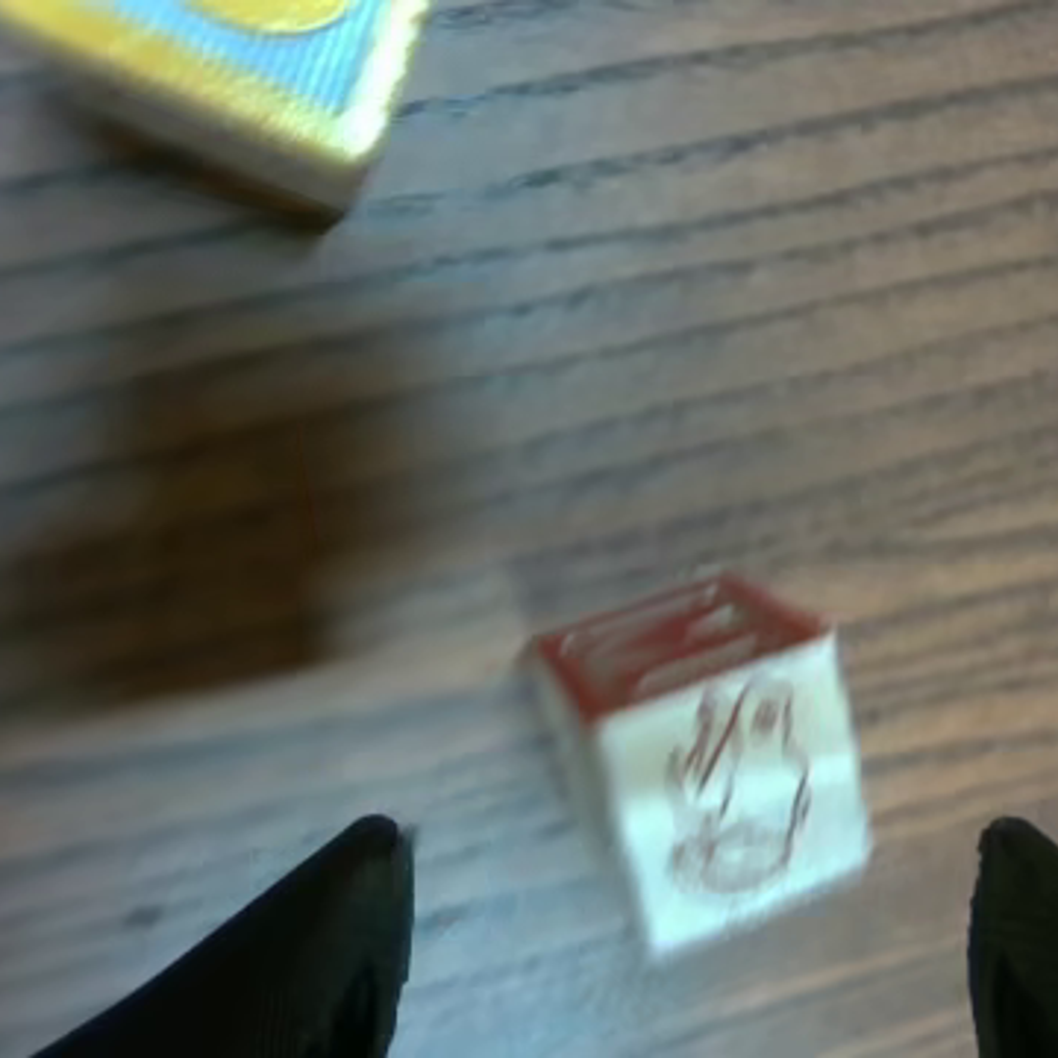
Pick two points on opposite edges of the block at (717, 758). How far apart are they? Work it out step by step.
Real span: about 4.4 cm
Edge pixels: (662, 594), (769, 914)
Span in pixels = sqrt((769 - 662)^2 + (914 - 594)^2) = 337 px
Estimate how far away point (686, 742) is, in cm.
10.3
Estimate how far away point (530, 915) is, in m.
0.134
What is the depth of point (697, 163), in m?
0.123
